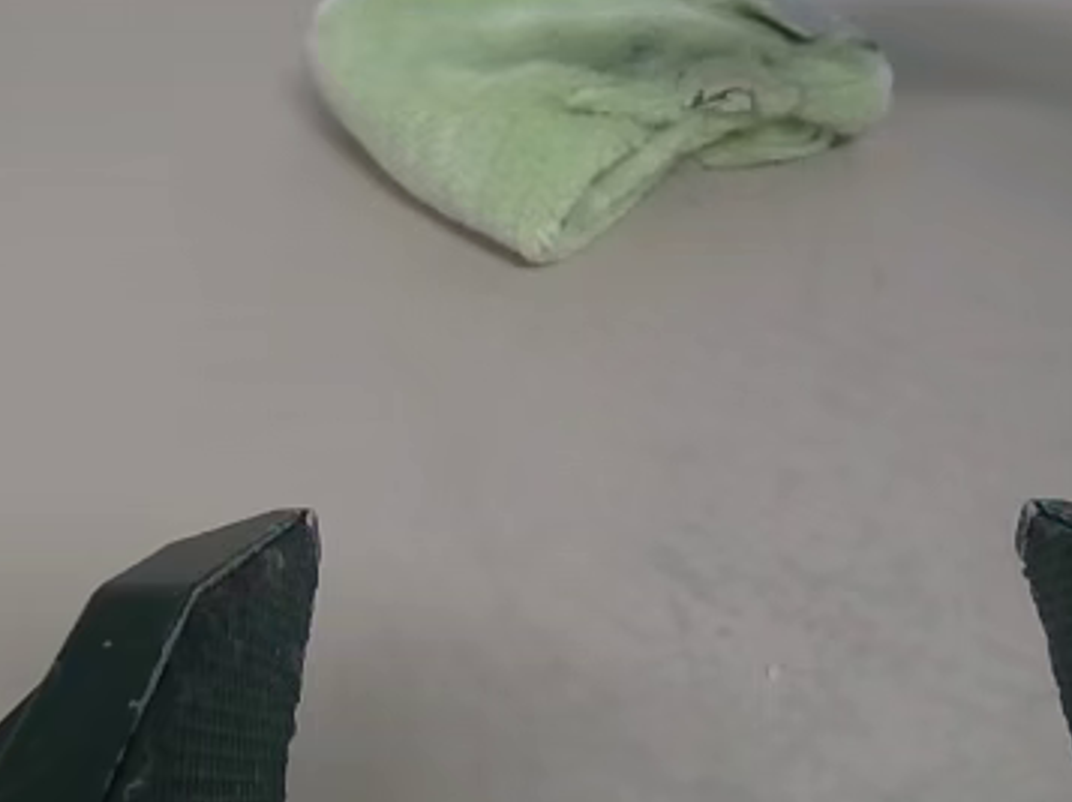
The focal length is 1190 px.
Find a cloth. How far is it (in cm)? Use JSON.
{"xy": [529, 94], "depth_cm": 34.4}
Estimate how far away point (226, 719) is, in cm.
8.0
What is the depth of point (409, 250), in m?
0.341
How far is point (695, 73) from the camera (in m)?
0.362
